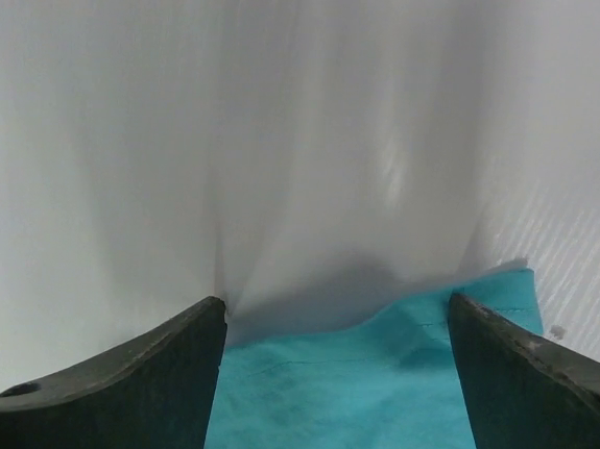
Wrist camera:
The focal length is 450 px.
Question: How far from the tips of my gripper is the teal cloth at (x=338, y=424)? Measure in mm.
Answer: 56 mm

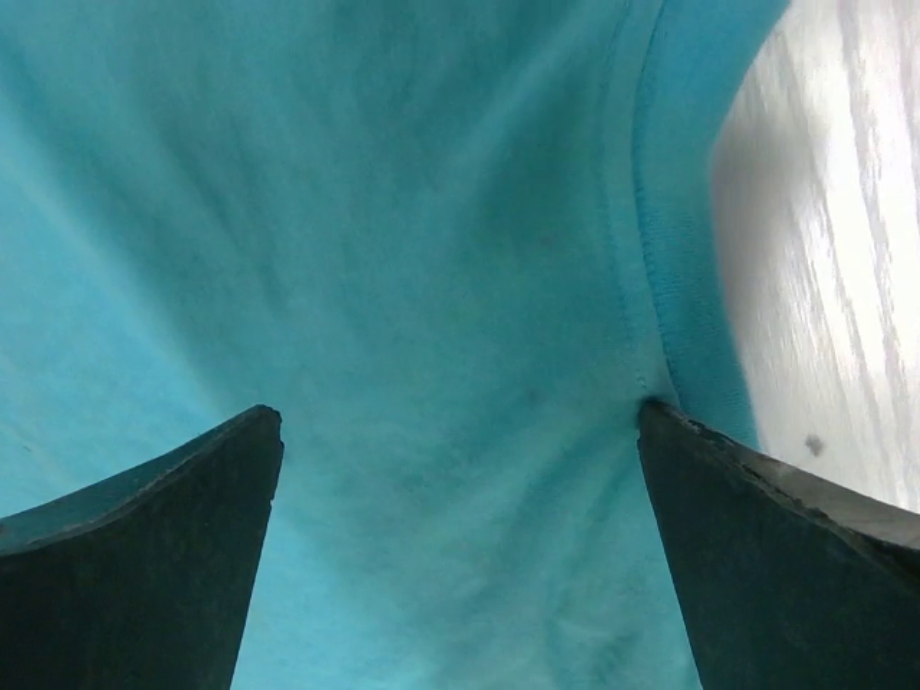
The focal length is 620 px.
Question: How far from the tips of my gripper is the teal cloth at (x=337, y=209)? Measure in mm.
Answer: 59 mm

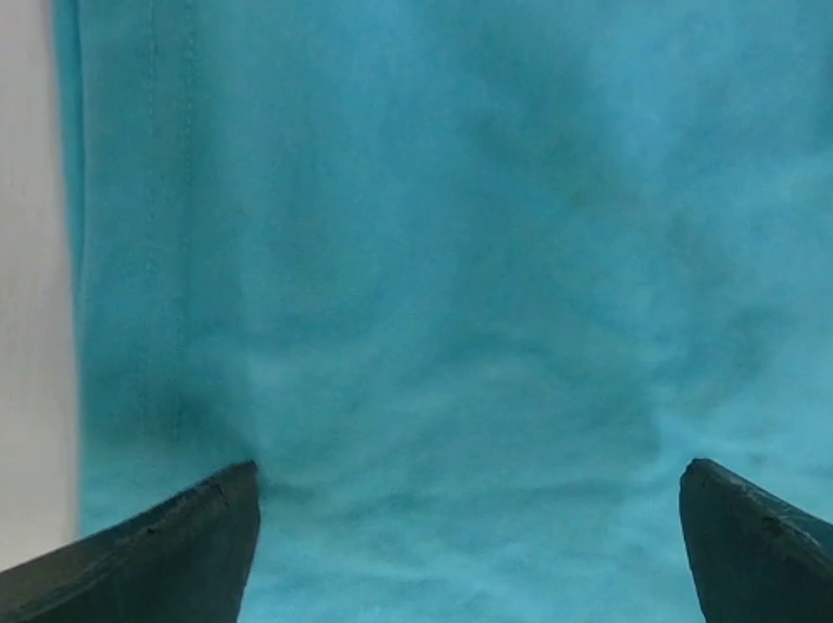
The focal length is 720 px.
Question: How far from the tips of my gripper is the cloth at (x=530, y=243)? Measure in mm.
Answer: 51 mm

